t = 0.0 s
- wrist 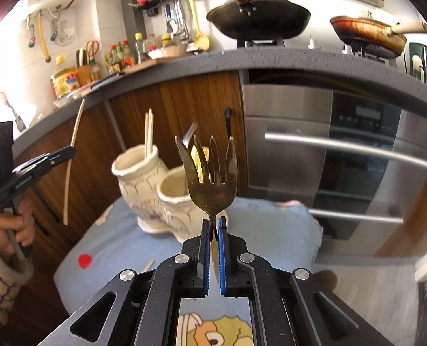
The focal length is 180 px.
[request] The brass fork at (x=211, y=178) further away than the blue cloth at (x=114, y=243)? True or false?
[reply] False.
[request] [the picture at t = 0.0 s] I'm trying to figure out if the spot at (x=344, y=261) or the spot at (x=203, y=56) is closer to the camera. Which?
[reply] the spot at (x=203, y=56)
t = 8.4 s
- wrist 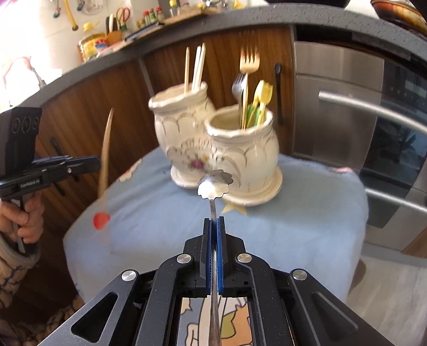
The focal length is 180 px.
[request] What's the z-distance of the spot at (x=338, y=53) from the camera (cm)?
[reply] 22.3 cm.
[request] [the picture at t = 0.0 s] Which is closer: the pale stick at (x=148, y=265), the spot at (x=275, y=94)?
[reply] The pale stick at (x=148, y=265).
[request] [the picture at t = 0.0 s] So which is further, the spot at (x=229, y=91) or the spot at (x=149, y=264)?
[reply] The spot at (x=229, y=91) is deeper.
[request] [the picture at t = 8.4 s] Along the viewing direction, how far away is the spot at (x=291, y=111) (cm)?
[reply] Looks like 37.4 cm.
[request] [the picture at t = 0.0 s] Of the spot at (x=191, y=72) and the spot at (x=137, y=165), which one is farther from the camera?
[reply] It would be the spot at (x=191, y=72).
